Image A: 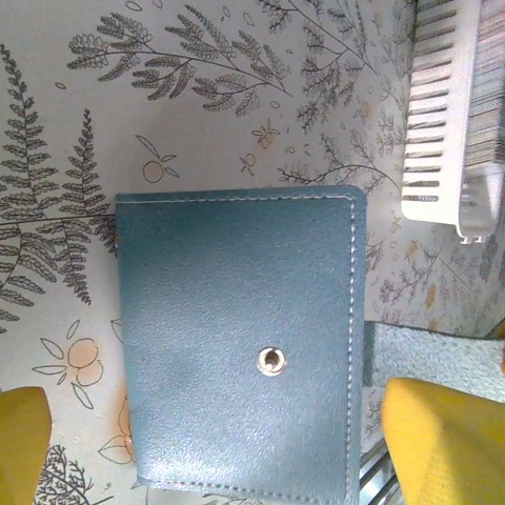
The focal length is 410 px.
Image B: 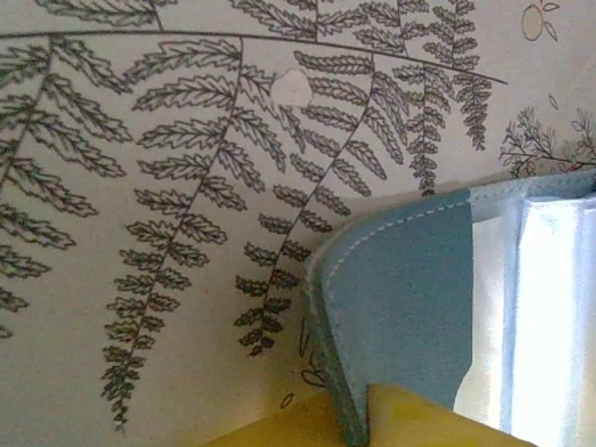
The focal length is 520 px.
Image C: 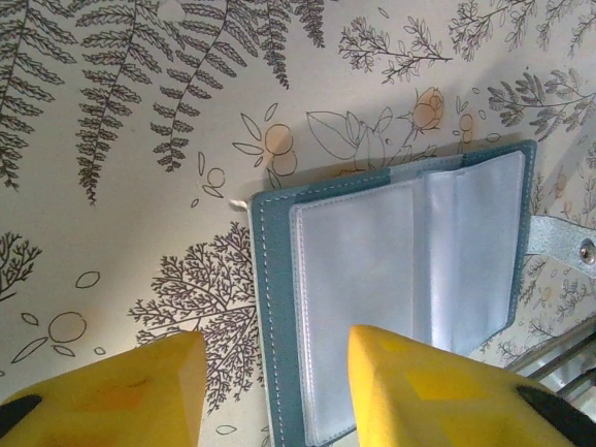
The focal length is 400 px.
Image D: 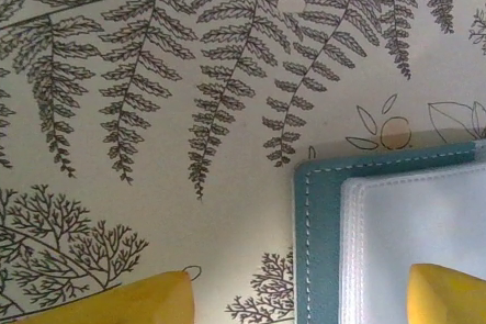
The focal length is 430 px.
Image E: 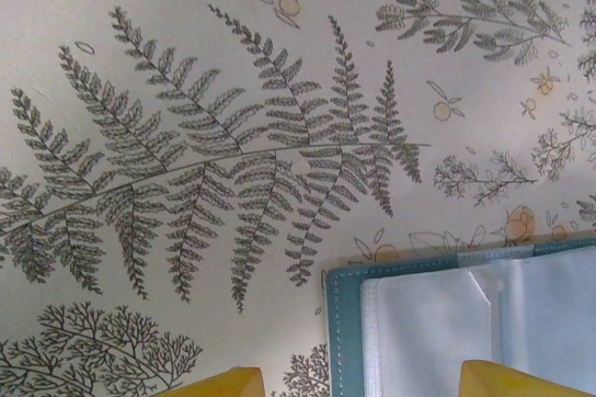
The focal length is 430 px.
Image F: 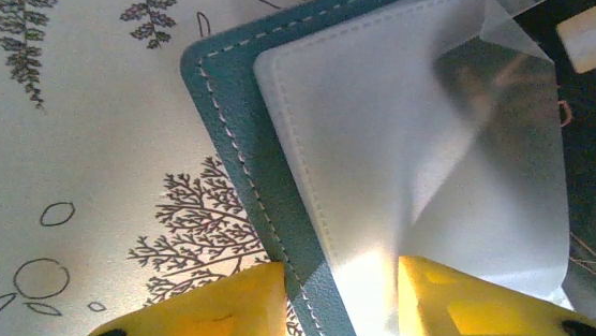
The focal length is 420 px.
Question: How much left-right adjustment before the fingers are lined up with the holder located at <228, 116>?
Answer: My estimate is 2.1 centimetres to the left.

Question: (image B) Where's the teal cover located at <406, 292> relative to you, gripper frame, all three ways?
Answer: 0.9 centimetres to the right, 1.8 centimetres up and 1.3 centimetres forward, relative to the hand.

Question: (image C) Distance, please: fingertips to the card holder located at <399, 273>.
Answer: 8.0 centimetres from the fingertips.

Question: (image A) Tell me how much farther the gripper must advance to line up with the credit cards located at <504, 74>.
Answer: Around 19.2 centimetres to go.

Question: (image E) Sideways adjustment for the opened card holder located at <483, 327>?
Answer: About 5.1 centimetres to the right.

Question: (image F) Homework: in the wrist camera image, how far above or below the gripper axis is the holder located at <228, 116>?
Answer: The holder located at <228, 116> is 4.0 centimetres up.

